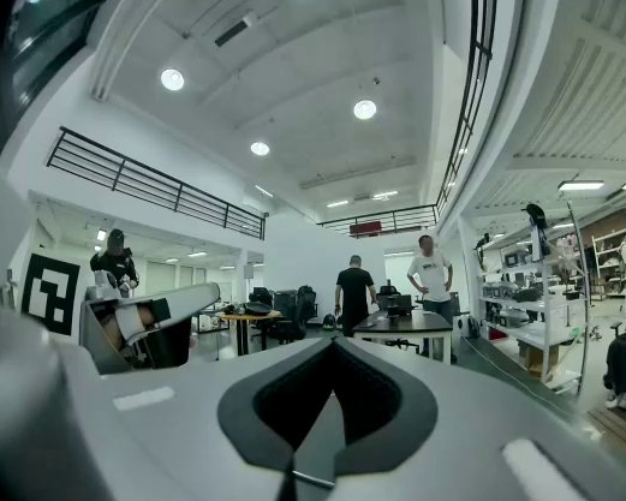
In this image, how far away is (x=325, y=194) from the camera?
7.996 m

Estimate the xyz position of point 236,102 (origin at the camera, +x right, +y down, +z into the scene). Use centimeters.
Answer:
(-203.9, -368.7, 374.7)

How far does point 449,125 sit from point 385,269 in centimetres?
443.0

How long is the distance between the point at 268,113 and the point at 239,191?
98.47 inches

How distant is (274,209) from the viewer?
8.272 metres

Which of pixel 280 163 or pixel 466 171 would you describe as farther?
pixel 280 163

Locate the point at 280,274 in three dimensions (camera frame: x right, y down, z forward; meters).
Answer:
(-0.908, 0.665, 5.045)

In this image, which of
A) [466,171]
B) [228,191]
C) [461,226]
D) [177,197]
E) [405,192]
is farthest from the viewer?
[405,192]

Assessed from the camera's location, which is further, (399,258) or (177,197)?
(399,258)

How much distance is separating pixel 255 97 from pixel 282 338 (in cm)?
521.9

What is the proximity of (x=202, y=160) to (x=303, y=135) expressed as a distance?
9.762 ft

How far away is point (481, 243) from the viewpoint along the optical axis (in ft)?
6.830

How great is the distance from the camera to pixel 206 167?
461.7cm

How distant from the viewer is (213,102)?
3.645 metres

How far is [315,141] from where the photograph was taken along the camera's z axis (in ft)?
16.759

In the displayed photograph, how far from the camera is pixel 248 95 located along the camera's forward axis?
141.25 inches

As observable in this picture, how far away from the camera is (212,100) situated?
357.6 centimetres

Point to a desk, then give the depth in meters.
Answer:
(400, 326), 1.259 meters
